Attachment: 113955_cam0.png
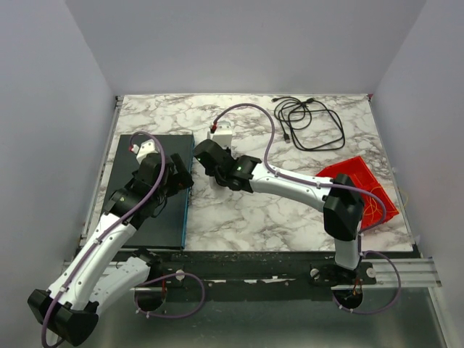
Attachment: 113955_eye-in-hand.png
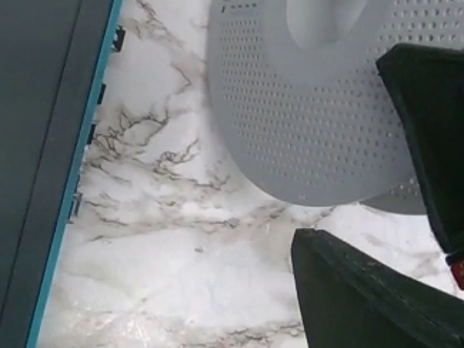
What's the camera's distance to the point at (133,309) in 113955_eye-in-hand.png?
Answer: 337 millimeters
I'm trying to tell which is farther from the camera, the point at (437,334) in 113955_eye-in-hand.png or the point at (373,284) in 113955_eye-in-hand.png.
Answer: the point at (373,284) in 113955_eye-in-hand.png
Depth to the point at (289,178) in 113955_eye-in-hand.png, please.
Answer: 273 millimeters
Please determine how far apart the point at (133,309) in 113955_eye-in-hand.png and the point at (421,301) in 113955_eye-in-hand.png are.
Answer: 263 millimeters
